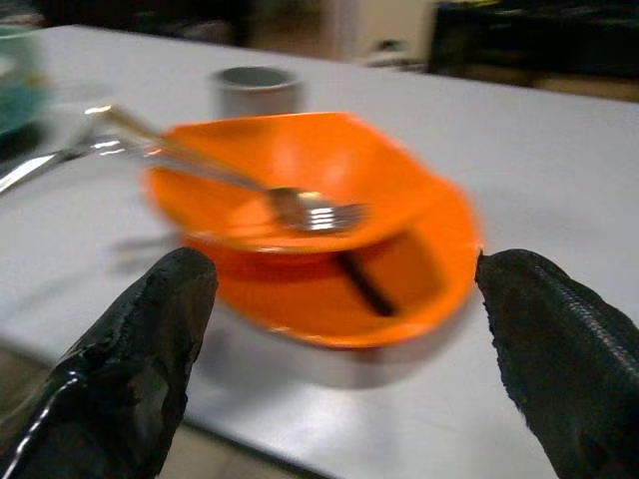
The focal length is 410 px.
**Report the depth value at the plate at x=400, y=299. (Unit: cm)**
It's roughly 24.4 cm from the lens.

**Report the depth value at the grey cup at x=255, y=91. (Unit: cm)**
It's roughly 33.6 cm from the lens.

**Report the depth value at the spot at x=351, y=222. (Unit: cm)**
It's roughly 28.7 cm from the lens.

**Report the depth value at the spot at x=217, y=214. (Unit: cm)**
It's roughly 28.2 cm from the lens.

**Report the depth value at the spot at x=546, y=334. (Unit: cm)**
It's roughly 7.4 cm from the lens.

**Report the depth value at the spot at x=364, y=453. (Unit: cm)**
It's roughly 17.8 cm from the lens.

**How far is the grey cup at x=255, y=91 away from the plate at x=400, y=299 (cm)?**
Straight line: 21.1 cm.

